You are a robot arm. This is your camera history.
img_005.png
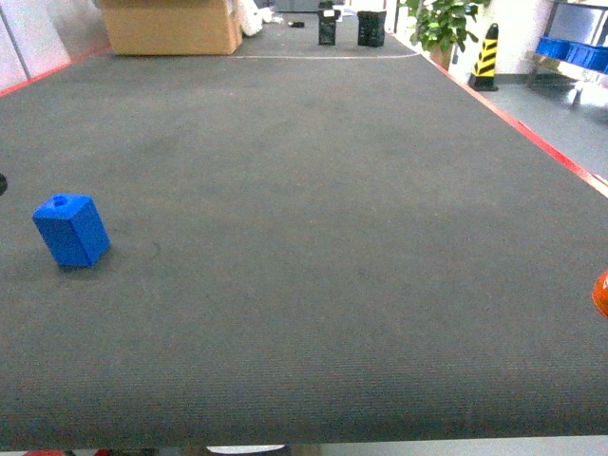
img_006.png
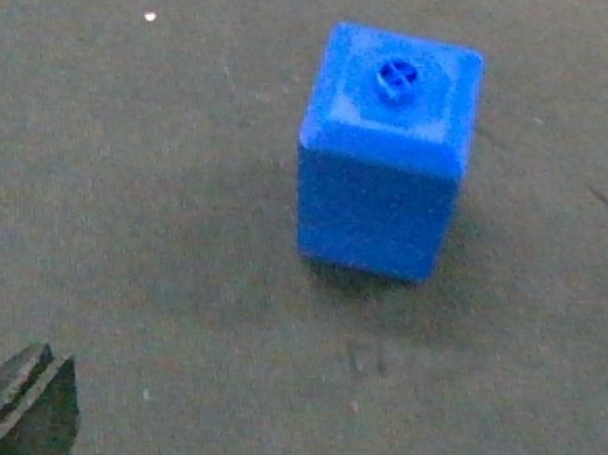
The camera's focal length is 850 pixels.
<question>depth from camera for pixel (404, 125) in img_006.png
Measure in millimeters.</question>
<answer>223 mm</answer>
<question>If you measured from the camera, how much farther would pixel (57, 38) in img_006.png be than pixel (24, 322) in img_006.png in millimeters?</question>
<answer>58 mm</answer>
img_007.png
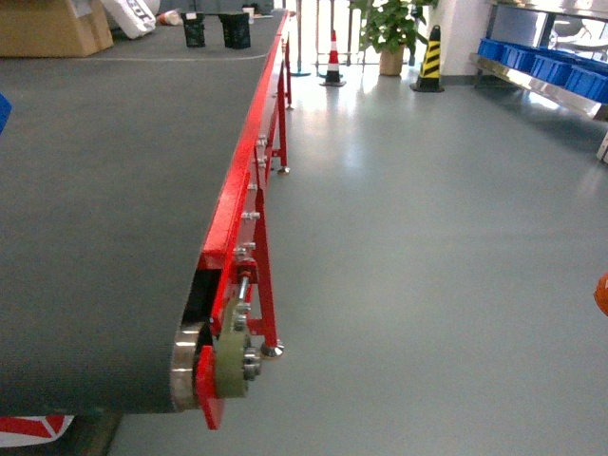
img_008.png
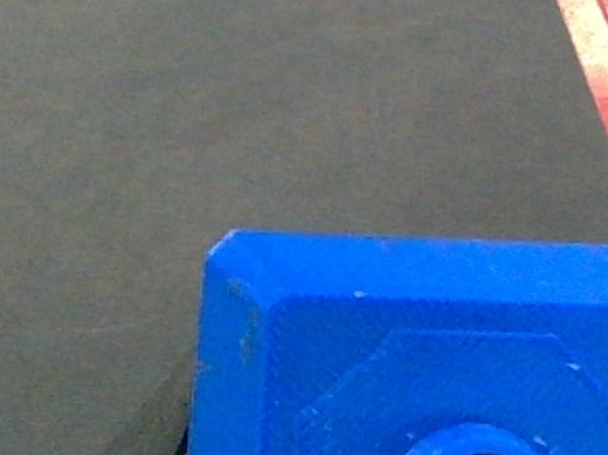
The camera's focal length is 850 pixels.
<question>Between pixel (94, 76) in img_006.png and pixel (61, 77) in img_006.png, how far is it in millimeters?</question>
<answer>12 mm</answer>
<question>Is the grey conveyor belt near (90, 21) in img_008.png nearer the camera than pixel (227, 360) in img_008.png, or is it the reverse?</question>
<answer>pixel (227, 360) in img_008.png</answer>
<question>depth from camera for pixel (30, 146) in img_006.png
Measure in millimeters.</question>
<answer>302 mm</answer>
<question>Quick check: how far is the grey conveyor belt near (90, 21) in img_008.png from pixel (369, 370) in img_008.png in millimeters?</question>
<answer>617 mm</answer>
